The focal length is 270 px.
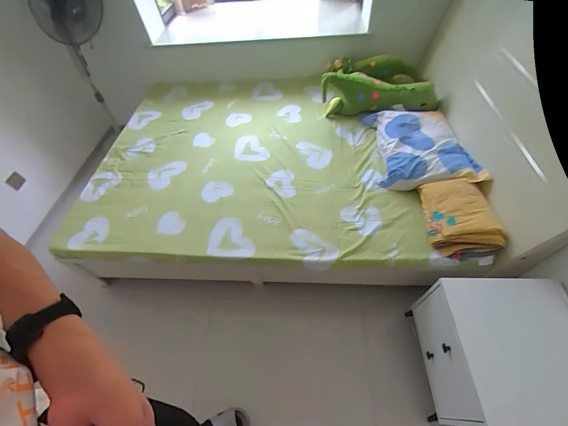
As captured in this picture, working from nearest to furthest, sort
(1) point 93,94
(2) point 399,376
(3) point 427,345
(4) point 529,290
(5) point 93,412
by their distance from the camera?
(5) point 93,412
(4) point 529,290
(3) point 427,345
(2) point 399,376
(1) point 93,94

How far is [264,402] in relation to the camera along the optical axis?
1.35 m

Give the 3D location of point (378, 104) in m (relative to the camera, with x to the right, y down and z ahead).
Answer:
(0.529, -0.608, 1.486)

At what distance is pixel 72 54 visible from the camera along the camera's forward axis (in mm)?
1511

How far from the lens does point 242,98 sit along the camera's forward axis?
1.62 m

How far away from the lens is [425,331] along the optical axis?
106.6 cm

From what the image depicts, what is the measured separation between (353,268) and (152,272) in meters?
0.94

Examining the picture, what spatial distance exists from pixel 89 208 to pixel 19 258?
1.17m

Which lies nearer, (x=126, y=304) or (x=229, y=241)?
(x=229, y=241)

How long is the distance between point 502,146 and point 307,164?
1075 millimetres

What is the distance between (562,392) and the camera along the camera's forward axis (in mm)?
833

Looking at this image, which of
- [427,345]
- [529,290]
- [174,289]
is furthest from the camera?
[174,289]

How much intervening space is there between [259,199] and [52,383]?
1042mm

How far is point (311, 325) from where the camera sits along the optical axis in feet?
4.68

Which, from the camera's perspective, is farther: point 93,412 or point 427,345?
point 427,345

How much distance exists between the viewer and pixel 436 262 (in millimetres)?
1051

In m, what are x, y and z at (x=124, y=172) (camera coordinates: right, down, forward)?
(-0.842, -0.217, 1.406)

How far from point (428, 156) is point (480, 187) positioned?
0.805 feet

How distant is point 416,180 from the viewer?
1187 mm

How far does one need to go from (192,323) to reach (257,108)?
1346mm

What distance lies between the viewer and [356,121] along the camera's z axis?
4.988 feet

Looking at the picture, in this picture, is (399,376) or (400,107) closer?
(399,376)

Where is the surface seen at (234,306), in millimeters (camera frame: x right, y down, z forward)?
(-268, 509, 1445)
